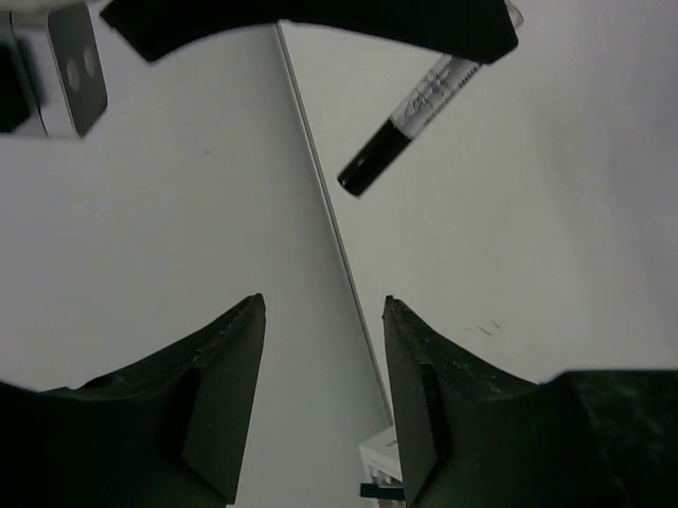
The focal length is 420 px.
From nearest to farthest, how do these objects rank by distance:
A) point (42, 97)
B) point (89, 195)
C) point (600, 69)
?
point (42, 97), point (600, 69), point (89, 195)

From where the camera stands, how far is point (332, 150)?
0.57m

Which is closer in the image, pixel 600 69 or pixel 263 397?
pixel 600 69

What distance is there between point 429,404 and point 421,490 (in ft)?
0.08

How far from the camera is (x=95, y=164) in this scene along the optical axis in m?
0.53

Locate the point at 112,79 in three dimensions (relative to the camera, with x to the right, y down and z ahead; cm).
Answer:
(-31.0, -23.6, 55.4)

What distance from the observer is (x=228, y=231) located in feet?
1.97

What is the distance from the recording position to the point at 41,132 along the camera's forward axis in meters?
0.14

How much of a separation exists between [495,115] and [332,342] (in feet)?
1.38

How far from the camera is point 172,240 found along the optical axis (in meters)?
0.56

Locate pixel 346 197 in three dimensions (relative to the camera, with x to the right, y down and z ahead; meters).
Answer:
(0.005, -0.078, 0.565)

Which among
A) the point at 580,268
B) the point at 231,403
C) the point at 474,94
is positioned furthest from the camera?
the point at 474,94

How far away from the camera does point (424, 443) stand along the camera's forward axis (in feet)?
0.25

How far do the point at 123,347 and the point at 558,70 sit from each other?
0.55 metres

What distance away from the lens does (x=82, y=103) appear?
0.479 feet

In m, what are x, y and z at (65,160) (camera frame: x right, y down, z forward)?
(-0.349, -0.119, 0.516)

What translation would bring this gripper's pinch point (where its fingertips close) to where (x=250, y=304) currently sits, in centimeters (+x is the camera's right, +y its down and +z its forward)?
(-2.3, -0.2, -1.4)

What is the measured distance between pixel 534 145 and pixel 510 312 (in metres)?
0.15

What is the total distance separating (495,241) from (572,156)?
0.10m

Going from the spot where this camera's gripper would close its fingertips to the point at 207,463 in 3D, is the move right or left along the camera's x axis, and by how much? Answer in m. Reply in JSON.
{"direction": "left", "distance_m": 0.022}

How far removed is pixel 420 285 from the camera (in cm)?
48.3

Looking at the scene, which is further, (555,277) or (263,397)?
(263,397)

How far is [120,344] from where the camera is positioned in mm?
519

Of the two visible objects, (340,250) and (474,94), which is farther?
(340,250)

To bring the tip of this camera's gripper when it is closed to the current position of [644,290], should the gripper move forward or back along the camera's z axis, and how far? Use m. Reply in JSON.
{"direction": "forward", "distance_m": 0.140}

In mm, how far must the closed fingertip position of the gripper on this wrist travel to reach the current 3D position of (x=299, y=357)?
500

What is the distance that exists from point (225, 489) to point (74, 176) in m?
0.54
